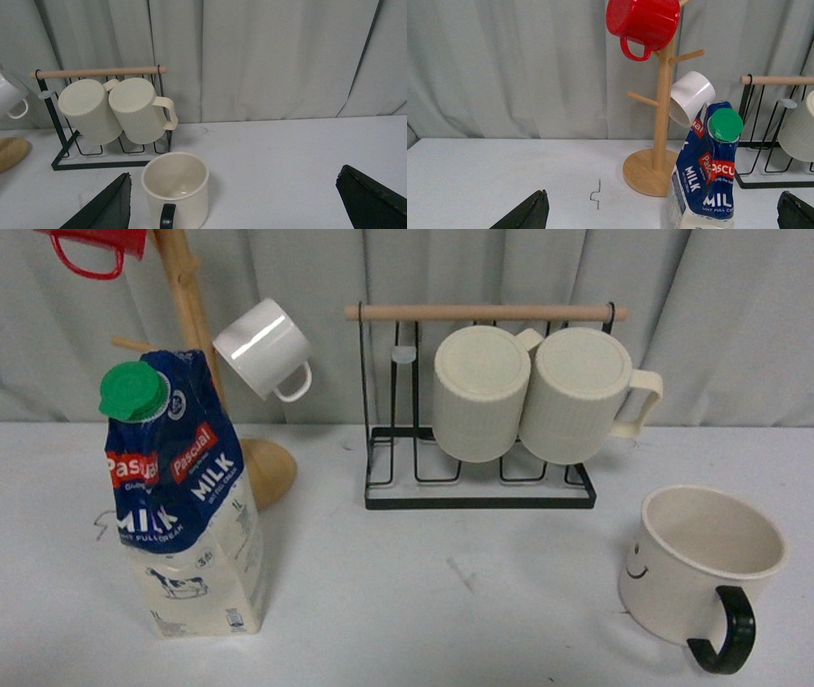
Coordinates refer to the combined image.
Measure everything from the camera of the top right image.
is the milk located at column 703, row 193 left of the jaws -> No.
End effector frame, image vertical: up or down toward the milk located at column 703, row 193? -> Down.
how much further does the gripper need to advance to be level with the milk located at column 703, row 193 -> 13.4 cm.
